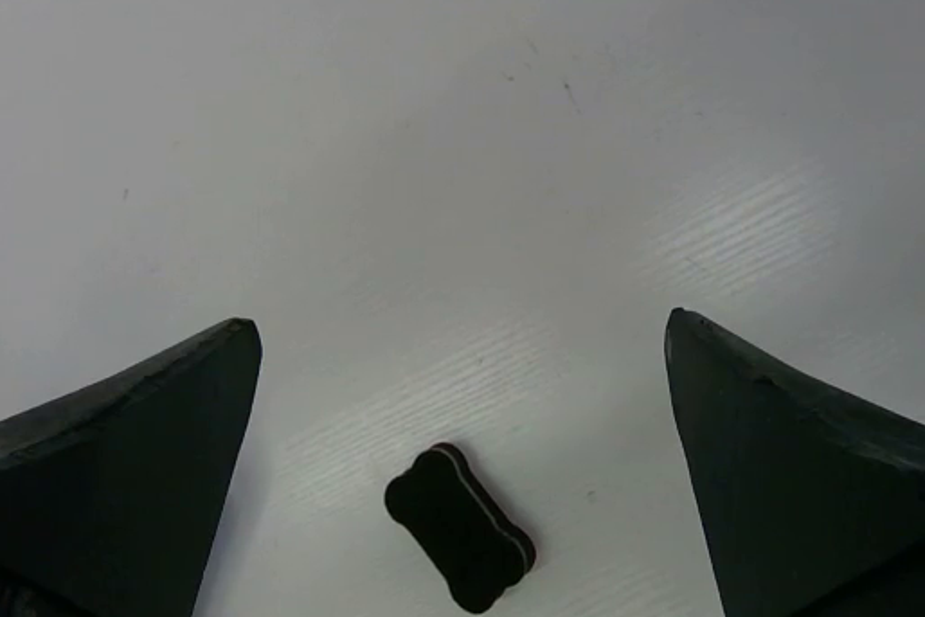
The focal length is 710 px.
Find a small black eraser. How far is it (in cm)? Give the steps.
Location: (475, 547)
Endpoints: (410, 467), (507, 588)
Span in the image = √((507 − 410)² + (588 − 467)²) = 155 px
Real span ≈ 6.7 cm
Distance = focal length × real span / span in the image = 710 × 6.7 / 155 = 30.7 cm
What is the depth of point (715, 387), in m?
0.119
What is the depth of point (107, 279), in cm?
40.9
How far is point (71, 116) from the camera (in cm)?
43.2
